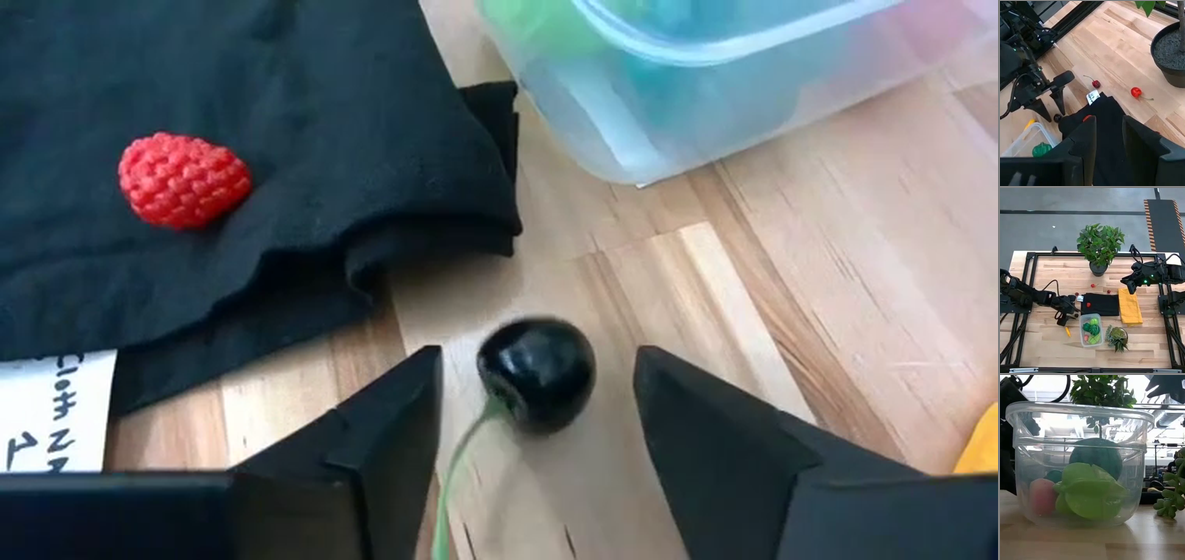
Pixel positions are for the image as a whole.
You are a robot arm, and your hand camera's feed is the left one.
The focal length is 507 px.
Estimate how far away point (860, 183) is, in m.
0.144
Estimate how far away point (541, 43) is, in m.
0.140
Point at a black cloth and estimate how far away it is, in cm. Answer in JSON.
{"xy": [335, 140], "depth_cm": 12.1}
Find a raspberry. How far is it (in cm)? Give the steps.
Pixel: (183, 177)
Endpoints: (176, 230), (191, 137)
Size in the image = √((191 − 176)² + (230 − 137)²) = 94 px
True size ≈ 2.3 cm
Distance from the camera = focal length × true size / size in the image = 507 × 2.3 / 94 = 12.4 cm
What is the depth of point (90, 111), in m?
0.143
